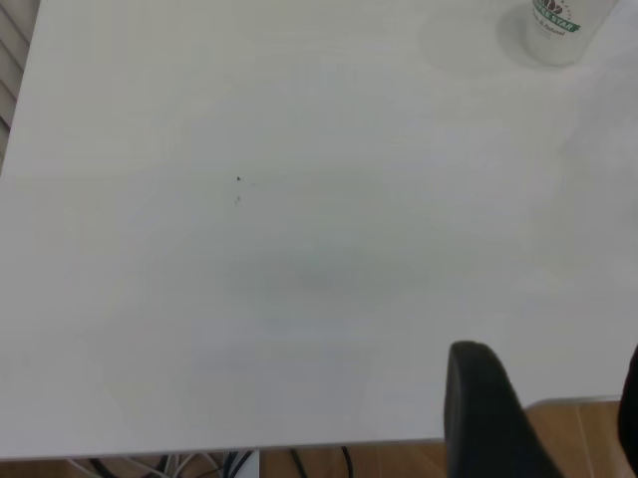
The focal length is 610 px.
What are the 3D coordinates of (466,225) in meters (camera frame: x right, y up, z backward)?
(0.120, 0.018, -0.524)

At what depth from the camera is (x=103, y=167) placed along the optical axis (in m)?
0.556

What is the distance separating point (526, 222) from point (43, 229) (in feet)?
1.358

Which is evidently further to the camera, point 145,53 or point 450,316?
point 145,53

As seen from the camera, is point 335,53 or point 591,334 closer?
point 591,334

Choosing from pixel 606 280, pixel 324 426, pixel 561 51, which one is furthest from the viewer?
pixel 561 51

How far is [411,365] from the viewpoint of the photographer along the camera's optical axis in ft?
1.545

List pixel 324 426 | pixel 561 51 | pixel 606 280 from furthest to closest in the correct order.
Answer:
pixel 561 51, pixel 606 280, pixel 324 426

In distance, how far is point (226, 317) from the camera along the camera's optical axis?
49.2 cm

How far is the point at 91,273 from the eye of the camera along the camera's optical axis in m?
0.510

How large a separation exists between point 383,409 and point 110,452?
0.662ft

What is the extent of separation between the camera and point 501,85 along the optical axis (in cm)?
58.9

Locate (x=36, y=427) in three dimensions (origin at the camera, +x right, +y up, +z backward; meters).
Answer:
(-0.214, -0.135, -0.457)

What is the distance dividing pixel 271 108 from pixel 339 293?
0.657 ft

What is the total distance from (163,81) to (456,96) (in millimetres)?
283

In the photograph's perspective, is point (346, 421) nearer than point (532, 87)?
Yes

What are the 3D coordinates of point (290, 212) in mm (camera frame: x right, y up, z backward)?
(-31, 30, -532)

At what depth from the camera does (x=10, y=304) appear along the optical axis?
50.0 centimetres

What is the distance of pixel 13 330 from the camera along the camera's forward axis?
49.0 cm

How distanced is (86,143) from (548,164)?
42.1 centimetres

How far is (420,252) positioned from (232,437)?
0.689 feet

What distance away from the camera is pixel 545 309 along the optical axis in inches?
19.26

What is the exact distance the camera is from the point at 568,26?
0.546 metres
